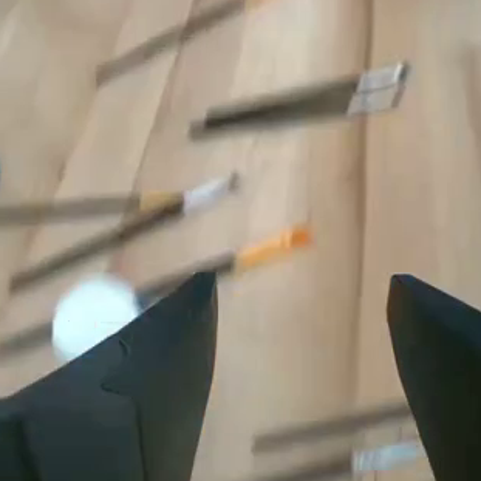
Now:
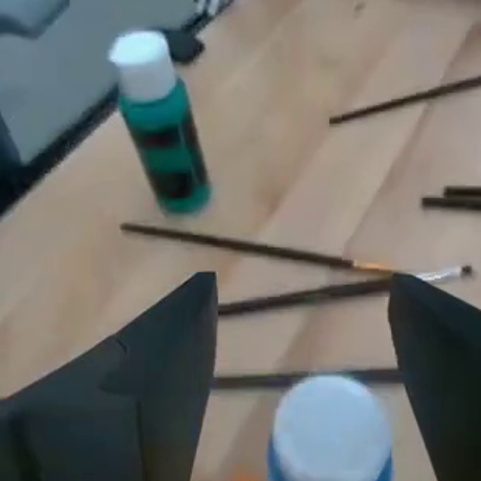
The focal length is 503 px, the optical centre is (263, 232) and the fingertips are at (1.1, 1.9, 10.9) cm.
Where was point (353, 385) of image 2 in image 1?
[112, 293]
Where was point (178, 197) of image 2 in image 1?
out of view
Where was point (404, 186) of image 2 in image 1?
[172, 123]
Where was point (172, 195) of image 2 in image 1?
out of view
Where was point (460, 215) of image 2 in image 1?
[221, 137]
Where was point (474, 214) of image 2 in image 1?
[232, 133]
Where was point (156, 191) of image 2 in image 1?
out of view
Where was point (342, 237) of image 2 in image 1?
[128, 180]
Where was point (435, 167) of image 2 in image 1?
[195, 99]
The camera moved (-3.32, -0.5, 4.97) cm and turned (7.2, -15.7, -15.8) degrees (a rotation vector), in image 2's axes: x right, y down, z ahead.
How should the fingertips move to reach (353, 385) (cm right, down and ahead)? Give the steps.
In image 1: (112, 293)
Lens distortion: small
Corrected for the turn = (112, 293) rotated by (-7.2, 15.7, 15.8) degrees = (232, 330)
Parallax in x = 232 - 353 = -121 px
Pixels from centre = 232 - 263 = -31 px
Depth = (focal length * move right - pixels from centre * move ahead) / parallax = (503 * (-3.32) - (-31) * 4.97) / (-121) = (-1669.96 - (-154.07)) / (-121) = -1515.89 / (-121) = 12.5 cm
Right of the camera = (x - centre x) * depth / focal length = (353 - 263) * 12.5 / 503 = 2.2 cm
Down from the camera = (y - centre y) * depth / focal length = (385 - 232) * 12.5 / 503 = 3.8 cm
From the fingertips = (right, down, depth) - fingertips = (2.2, 3.8, 12.5) - (1.1, 1.9, 10.9) = (1.1, 1.9, 1.6) cm
Between the fingers? no
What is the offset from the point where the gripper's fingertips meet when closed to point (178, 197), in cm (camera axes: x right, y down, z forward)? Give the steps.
In image 1: out of view, so can't triangulate
Depth: about 28.0 cm
Right of the camera = (x - centre x) * depth / focal length = (178 - 263) * 28.0 / 503 = -4.7 cm
Down from the camera = (y - centre y) * depth / focal length = (197 - 232) * 28.0 / 503 = -1.9 cm
From the fingertips = (right, down, depth) - fingertips = (-4.7, -1.9, 28.0) - (1.1, 1.9, 10.9) = (-5.8, -3.8, 17.1) cm
Between the fingers? no
